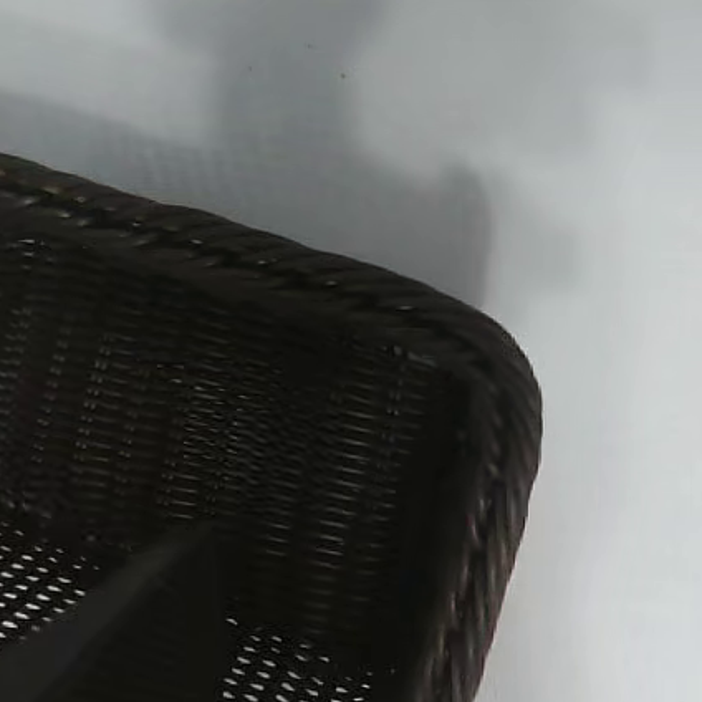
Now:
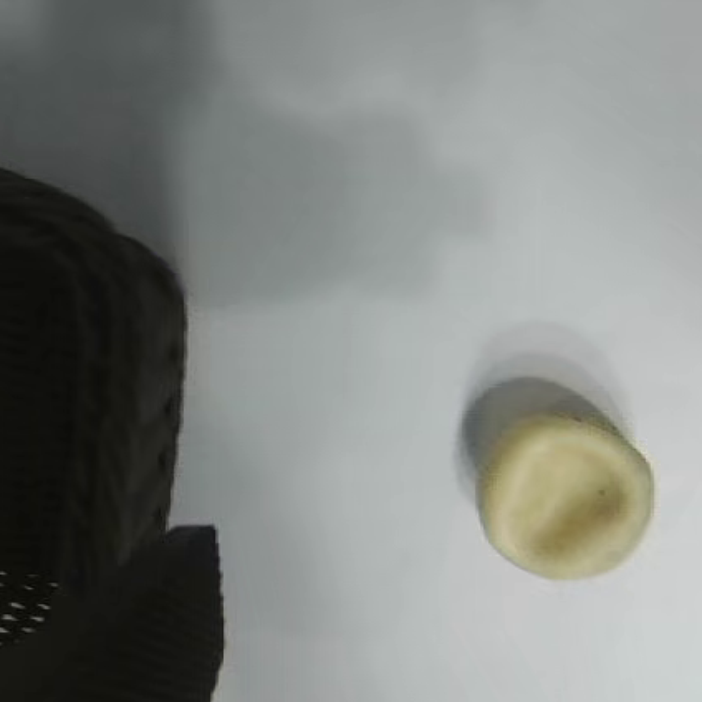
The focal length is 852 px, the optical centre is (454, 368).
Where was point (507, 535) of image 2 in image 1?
out of view
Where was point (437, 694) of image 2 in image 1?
out of view
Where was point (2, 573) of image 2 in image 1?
[273, 644]
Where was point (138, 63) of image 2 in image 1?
[484, 187]
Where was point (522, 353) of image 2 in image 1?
out of view
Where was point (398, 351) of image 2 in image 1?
[698, 486]
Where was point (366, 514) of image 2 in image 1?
[641, 647]
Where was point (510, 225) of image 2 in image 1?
out of view
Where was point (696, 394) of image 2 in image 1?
out of view
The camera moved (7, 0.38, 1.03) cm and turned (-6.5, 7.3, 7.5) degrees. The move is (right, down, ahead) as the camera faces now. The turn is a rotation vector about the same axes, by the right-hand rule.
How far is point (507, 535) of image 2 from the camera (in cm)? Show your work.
In image 1: out of view, so can't triangulate
Depth ≈ 27.6 cm
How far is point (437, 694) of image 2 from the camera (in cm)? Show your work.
In image 1: out of view, so can't triangulate
Depth ≈ 32.4 cm
